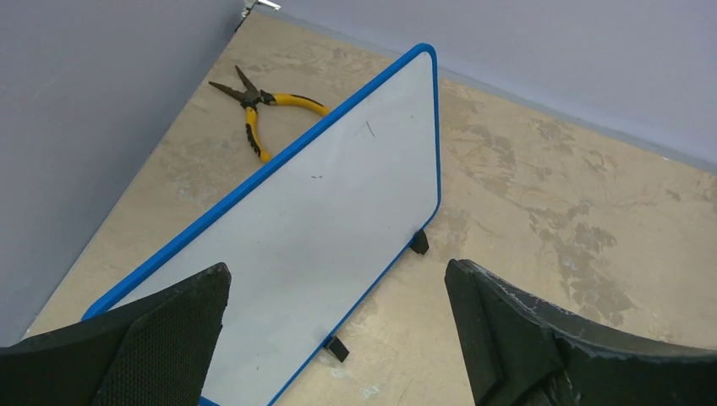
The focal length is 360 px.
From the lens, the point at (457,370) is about 38.3cm away.
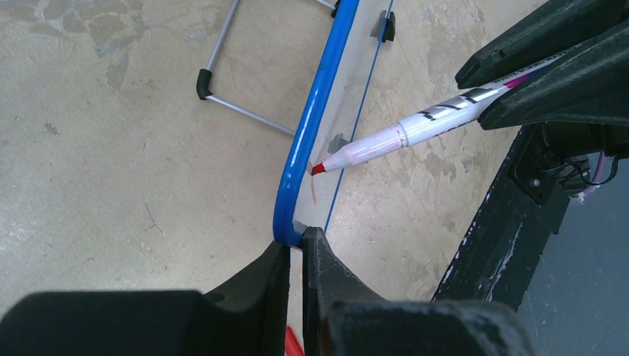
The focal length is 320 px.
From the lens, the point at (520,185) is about 41.3cm away.
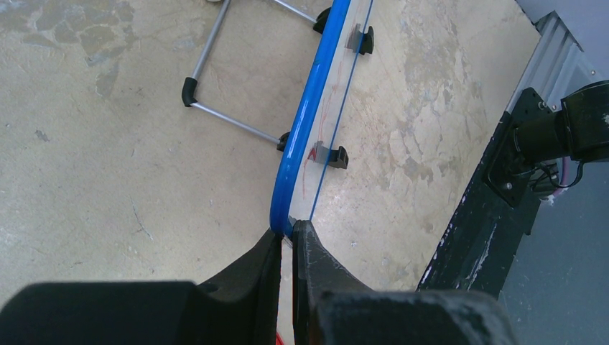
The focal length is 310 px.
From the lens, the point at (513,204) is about 42.7cm away.
